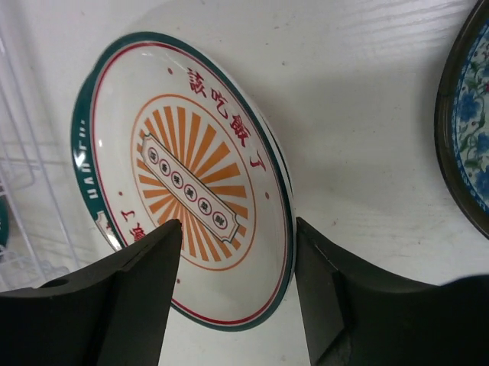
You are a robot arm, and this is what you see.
Input: Is the plate seen at (172,142) on the gripper's right or left side?
(A) right (B) left
Output: B
Input: remaining end effector advance to the plate seen at (172,142)?
(A) 216 mm (B) 62 mm (C) 116 mm (D) 33 mm
Output: B
